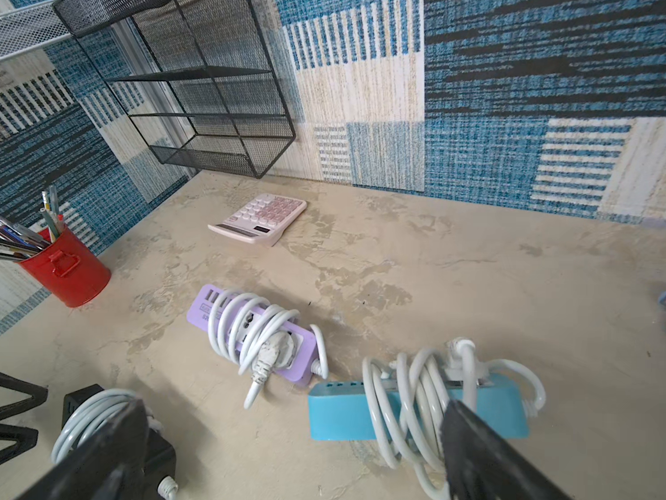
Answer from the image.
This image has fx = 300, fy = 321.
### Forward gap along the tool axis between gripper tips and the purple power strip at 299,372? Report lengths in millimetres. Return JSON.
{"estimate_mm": 156}

